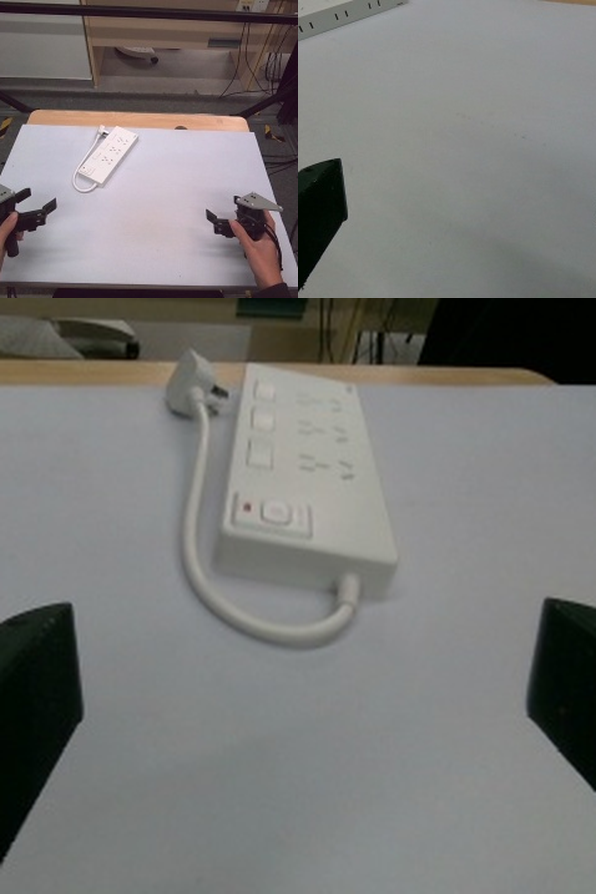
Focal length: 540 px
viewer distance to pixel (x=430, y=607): 27.8 cm
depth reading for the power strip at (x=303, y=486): 28.7 cm
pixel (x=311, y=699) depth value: 21.6 cm
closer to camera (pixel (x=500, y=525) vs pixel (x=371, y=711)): pixel (x=371, y=711)
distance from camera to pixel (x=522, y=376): 67.6 cm
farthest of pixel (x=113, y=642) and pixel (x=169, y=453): pixel (x=169, y=453)
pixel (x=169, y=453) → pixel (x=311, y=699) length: 18.9 cm
